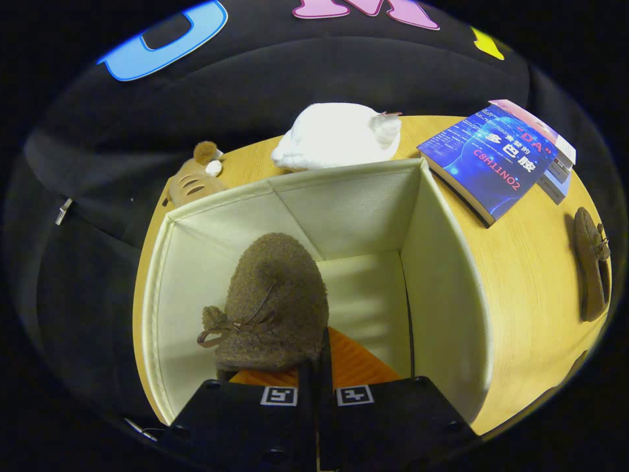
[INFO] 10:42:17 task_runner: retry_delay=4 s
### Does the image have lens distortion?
Yes, strong fisheye distortion with dark corners

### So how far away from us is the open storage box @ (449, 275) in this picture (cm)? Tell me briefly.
Maybe 10.1 cm.

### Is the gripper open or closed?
Closed, or nearly so, around a brown shoe

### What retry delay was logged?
The logged retry delay was 4 s.

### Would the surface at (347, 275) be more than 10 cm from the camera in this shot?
Yes

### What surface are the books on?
A light wooden tabletop

